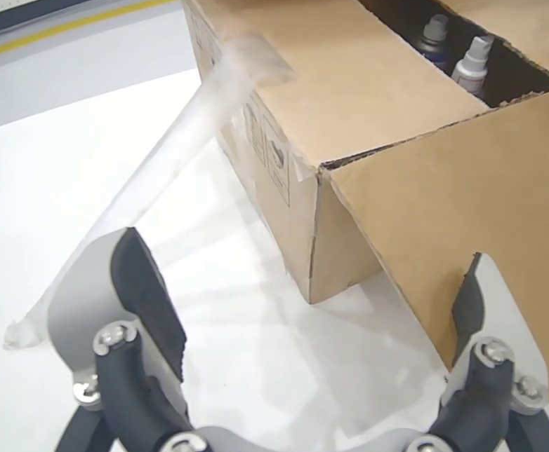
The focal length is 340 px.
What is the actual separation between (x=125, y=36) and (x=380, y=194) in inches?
83.94

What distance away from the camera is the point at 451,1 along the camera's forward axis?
0.264 metres

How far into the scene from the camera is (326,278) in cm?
25.4

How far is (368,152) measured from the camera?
0.161 metres

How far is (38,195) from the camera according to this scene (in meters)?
0.373

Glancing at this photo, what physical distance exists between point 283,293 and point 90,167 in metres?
0.269

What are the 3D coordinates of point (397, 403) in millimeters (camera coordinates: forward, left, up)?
(236, -91, -133)

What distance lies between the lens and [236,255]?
1.038 feet

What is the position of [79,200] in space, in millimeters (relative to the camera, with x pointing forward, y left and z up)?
(366, 205, 27)

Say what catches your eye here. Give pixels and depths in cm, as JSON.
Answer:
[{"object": "white spray bottle", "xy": [474, 65], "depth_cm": 26.0}, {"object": "dark spray can", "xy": [432, 35], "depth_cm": 32.3}]

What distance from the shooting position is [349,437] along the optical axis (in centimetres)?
22.6

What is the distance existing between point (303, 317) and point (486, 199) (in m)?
0.177

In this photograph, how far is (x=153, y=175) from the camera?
0.766ft

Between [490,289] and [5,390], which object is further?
[5,390]

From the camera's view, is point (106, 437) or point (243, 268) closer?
point (106, 437)

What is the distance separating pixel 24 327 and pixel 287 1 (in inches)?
13.13

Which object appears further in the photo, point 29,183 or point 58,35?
point 58,35

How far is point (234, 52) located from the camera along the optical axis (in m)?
0.210
